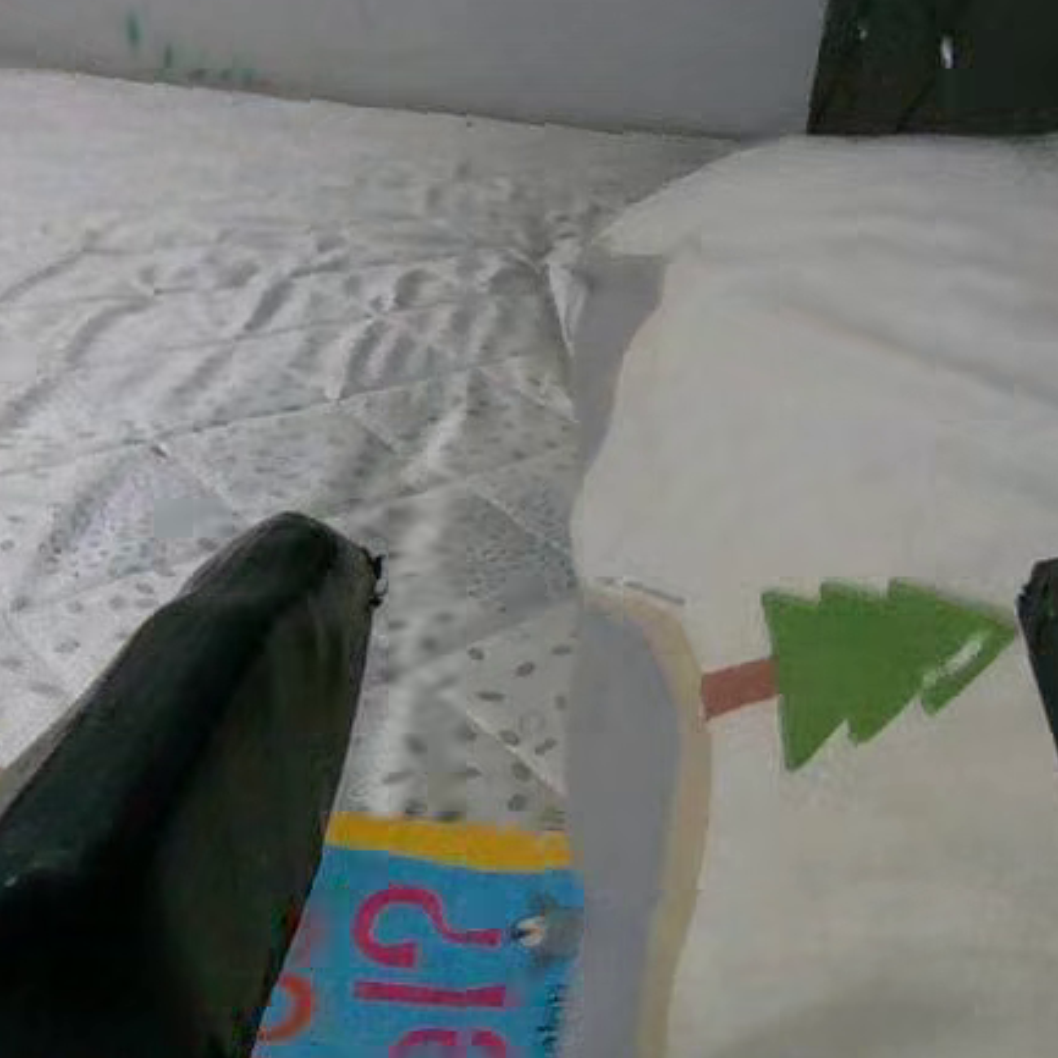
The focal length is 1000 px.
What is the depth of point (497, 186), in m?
0.964
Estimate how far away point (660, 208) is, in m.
0.463
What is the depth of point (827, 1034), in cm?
14.7
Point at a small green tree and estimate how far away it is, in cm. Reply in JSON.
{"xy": [880, 660], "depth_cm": 18.2}
